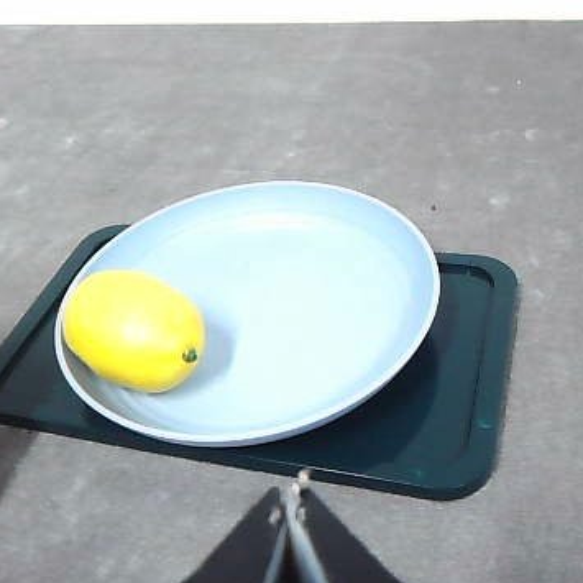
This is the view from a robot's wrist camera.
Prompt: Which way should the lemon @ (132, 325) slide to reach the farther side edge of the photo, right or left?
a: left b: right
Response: b

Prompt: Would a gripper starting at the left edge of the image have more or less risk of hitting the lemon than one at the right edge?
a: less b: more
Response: b

